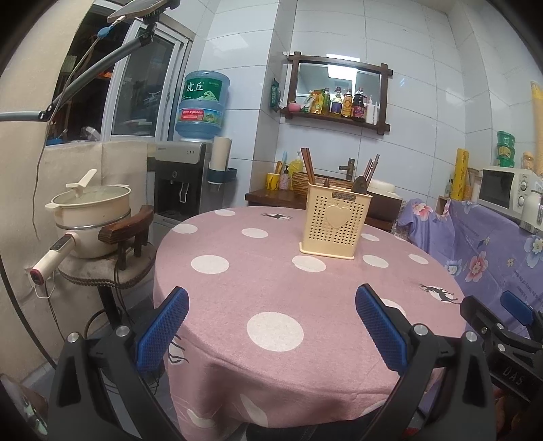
Q: Is it more than 30 inches from the camera to point <322, 290>?
A: No.
Q: For this image, determine the depth of point <219, 124>. [inches] No need to be exact. Number only.
A: 40
Q: From point <233, 191>, how far is point <306, 93>? [inches] No need to be exact. Number only.
A: 36
Q: Length of the straight line joining point <347, 145> and point <239, 104>? [inches] No need to be exact. Number only.
A: 30
